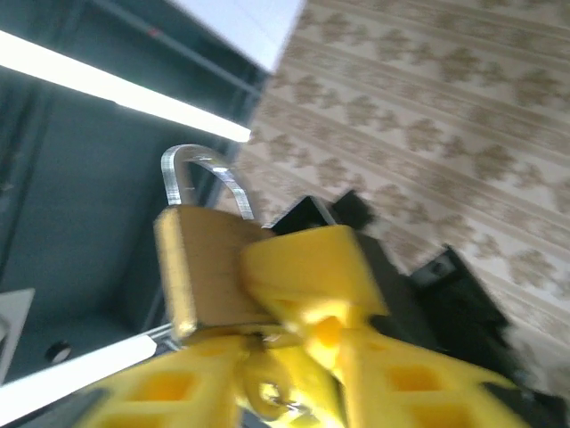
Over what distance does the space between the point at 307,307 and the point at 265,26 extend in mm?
2550

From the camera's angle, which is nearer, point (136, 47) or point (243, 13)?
point (243, 13)

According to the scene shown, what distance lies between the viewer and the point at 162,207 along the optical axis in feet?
11.534

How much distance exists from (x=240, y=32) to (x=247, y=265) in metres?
2.409

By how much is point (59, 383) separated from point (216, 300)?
0.737 m

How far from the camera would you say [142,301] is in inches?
134.88

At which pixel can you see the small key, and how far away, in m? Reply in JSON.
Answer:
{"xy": [268, 393], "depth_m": 0.096}

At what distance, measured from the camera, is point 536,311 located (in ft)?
1.956

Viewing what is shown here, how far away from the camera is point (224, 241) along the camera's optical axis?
10.3cm

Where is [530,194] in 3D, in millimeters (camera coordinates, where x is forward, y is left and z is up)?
(601, -424, 33)

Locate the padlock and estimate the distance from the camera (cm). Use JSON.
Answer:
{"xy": [206, 267], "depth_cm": 9.3}

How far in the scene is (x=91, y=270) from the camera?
10.202ft

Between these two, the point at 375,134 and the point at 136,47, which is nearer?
the point at 375,134

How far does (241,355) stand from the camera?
81 millimetres

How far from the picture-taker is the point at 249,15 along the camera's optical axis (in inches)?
84.30

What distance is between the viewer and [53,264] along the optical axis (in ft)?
9.013

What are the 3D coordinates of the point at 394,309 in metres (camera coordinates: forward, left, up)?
(0.098, -0.030, -0.027)

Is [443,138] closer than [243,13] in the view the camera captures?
Yes

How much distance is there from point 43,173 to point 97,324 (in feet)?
5.462
